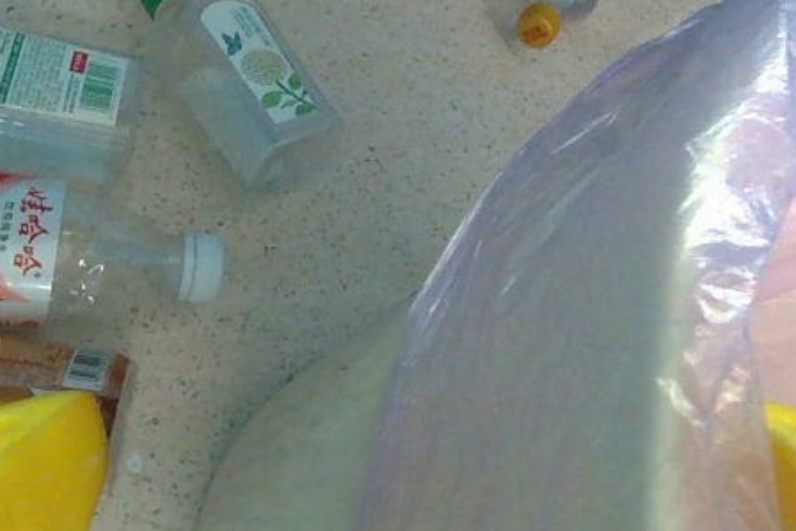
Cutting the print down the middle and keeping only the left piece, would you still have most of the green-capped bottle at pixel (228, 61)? yes
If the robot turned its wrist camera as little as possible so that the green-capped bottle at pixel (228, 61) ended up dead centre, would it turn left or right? left
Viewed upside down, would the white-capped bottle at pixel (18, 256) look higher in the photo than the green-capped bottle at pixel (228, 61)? yes
